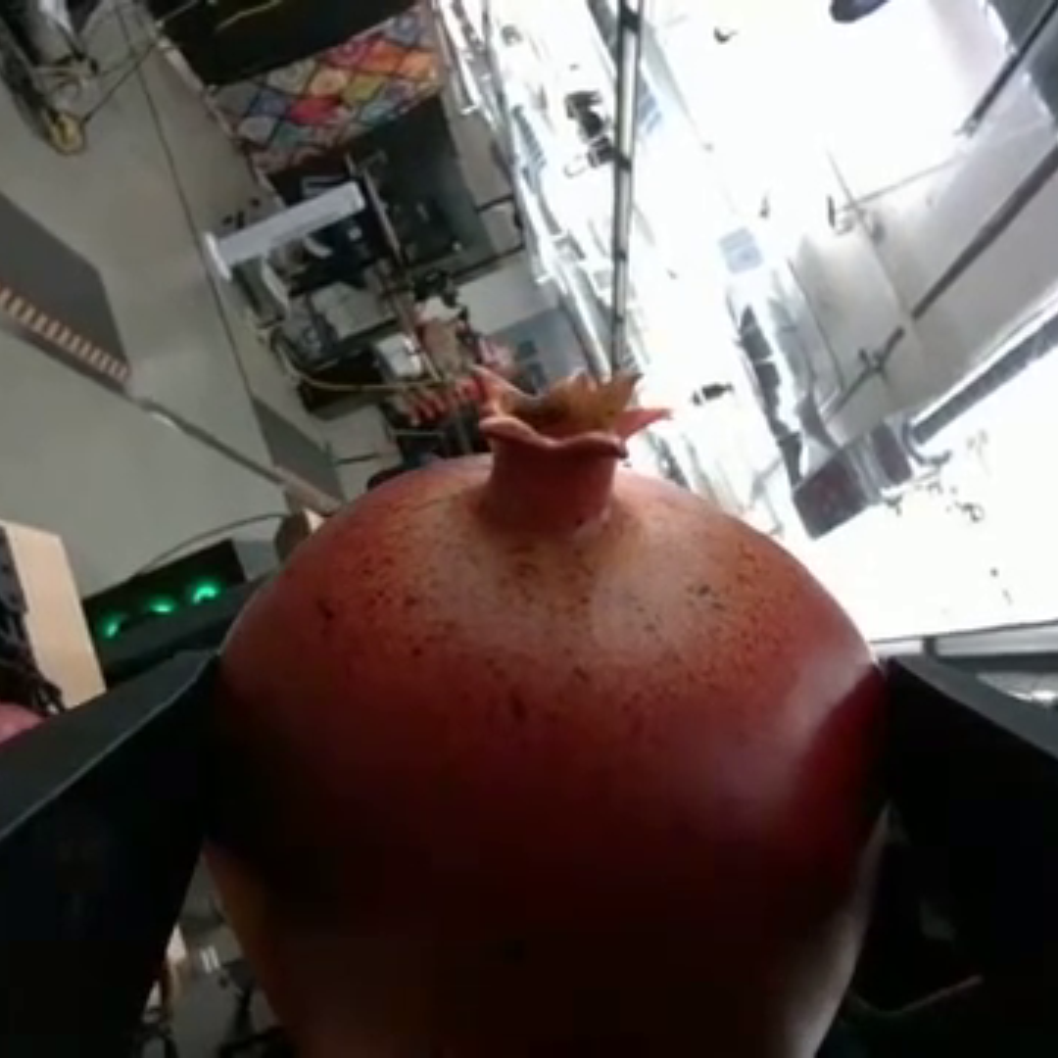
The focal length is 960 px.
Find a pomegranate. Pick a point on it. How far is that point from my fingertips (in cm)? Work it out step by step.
Where the fingertips would meet: at (573, 703), depth ≈ 11.0 cm
Pomegranate: at (542, 853), depth ≈ 8.0 cm
Ahead = object depth - fingertip depth = 8.0 - 11.0 = -3.0 cm
Right of the fingertips ≈ -0.5 cm
Down from the fingertips ≈ 0.8 cm
Total distance = sqrt(ahead^2 + right^2 + down^2) = sqrt((-3.0)^2 + (-0.5)^2 + 0.8^2) = 3.1 cm
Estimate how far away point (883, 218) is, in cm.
405.8
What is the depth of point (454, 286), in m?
5.84
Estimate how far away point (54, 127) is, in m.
3.53
